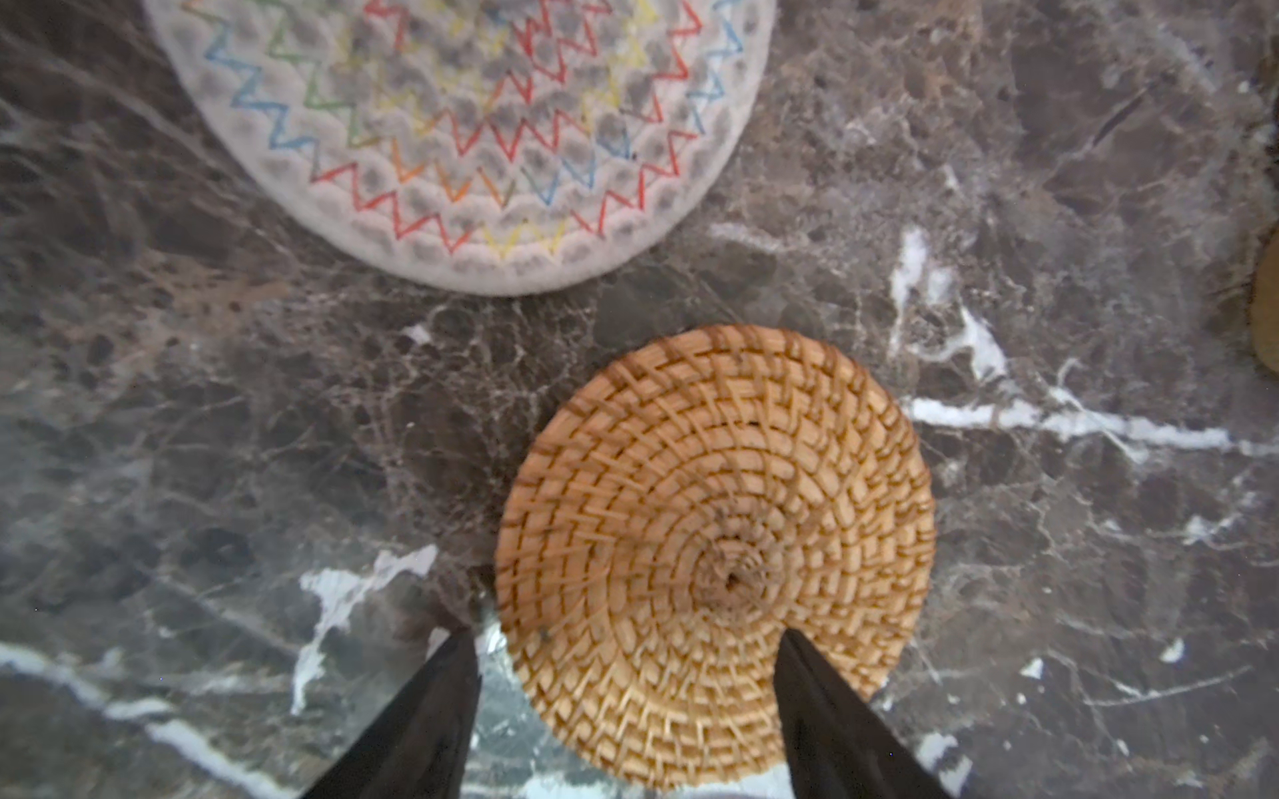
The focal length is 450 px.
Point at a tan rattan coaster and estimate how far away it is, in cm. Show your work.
Pixel: (720, 527)
Edges: (523, 689), (901, 413)
Apparent size = √((901 - 523)² + (689 - 413)²) = 468 px
True size ≈ 10.5 cm
Distance from the camera = focal length · true size / apparent size = 450 · 10.5 / 468 = 10.1 cm
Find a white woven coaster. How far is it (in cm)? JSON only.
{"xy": [470, 125], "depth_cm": 8.0}
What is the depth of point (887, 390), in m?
0.108
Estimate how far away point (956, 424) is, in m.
0.113
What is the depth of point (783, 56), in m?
0.092
